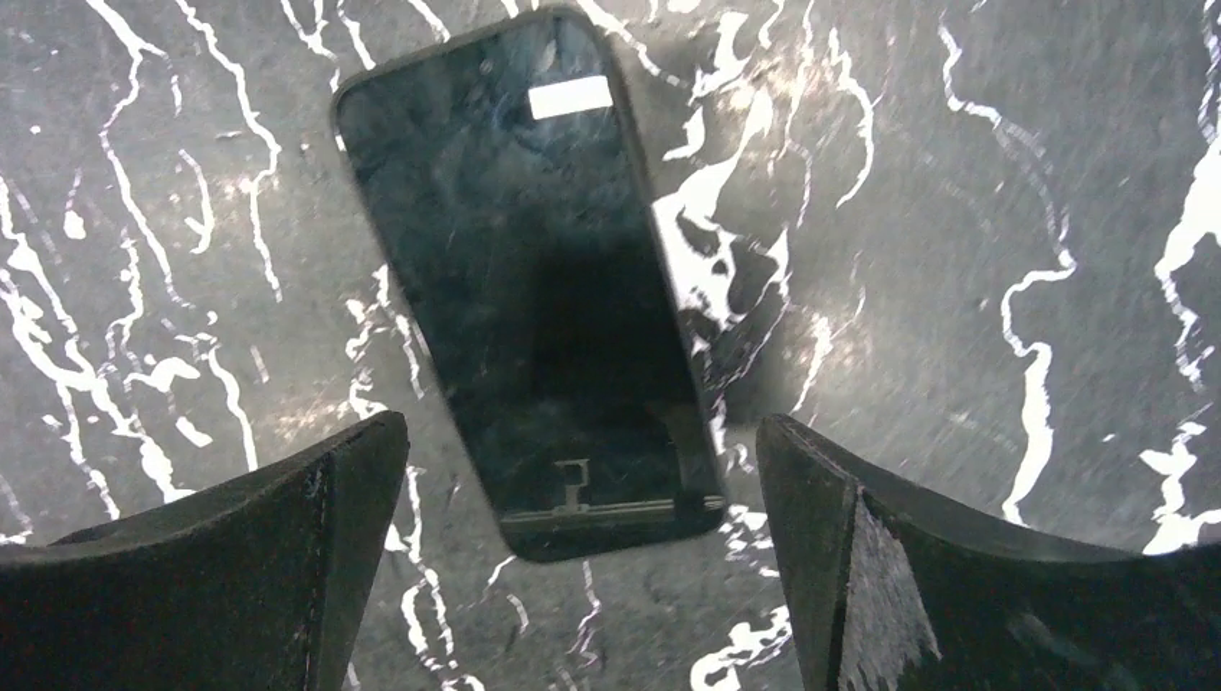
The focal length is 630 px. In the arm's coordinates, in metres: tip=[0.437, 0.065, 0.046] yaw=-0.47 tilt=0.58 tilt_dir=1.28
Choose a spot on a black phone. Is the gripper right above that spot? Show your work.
Black phone: at (490, 140)
Spot straight below the gripper: (593, 384)
Gap right in the picture ≈ -0.024 m
Gap up in the picture ≈ 0.065 m
Picture right, in the arm's axes = (cos(yaw), sin(yaw)) = (cos(-0.47), sin(-0.47)) = (0.892, -0.453)
Picture up, in the arm's axes = (-sin(yaw), cos(yaw)) = (0.453, 0.892)
Move = gap right × picture right + gap up × picture up = -0.024 × (0.892, -0.453) + 0.065 × (0.453, 0.892) = (0.008, 0.069) m
Target = tip + move = (0.437, 0.065) + (0.008, 0.069) = (0.445, 0.134) m
Distance to move = √(0.008² + 0.069²) = 0.069 m
Lined up (within 0.02 m)? 0.069 ≥ 0.02, so no
